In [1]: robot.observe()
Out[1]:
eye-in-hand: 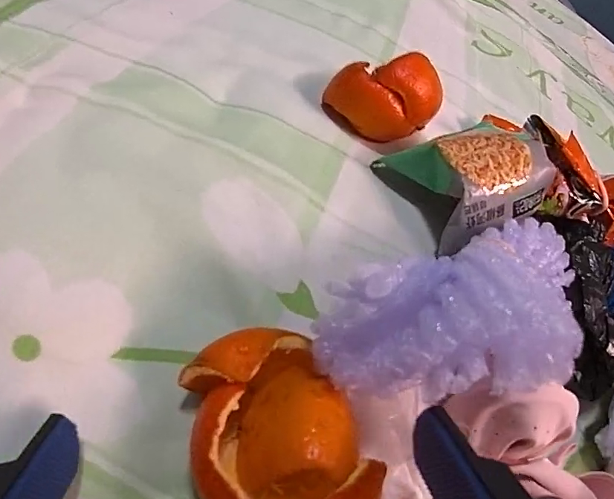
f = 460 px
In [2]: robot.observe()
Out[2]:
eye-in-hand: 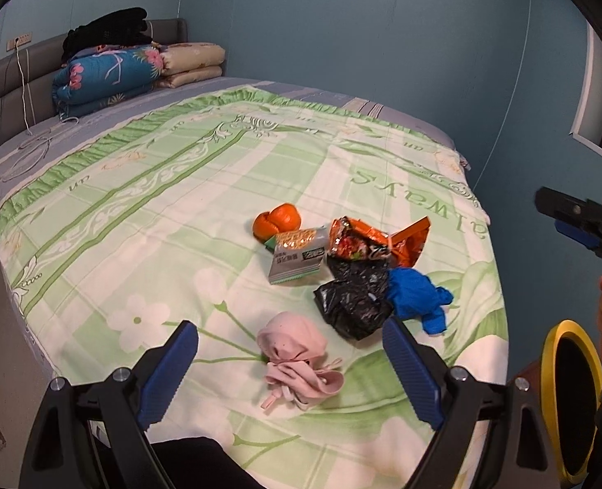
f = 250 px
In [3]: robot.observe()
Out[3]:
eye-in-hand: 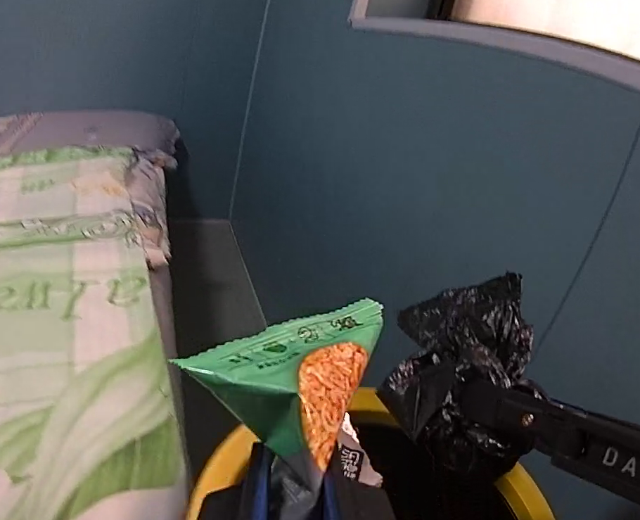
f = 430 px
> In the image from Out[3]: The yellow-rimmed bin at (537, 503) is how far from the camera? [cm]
Somewhere near 26.7 cm.
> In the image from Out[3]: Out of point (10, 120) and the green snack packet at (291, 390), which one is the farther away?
It's point (10, 120).
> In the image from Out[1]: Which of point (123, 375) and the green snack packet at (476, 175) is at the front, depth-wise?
Point (123, 375) sits closer.
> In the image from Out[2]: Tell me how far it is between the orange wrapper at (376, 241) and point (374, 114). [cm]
About 106.9 cm.
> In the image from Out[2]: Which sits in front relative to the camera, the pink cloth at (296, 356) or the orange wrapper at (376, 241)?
That's the pink cloth.
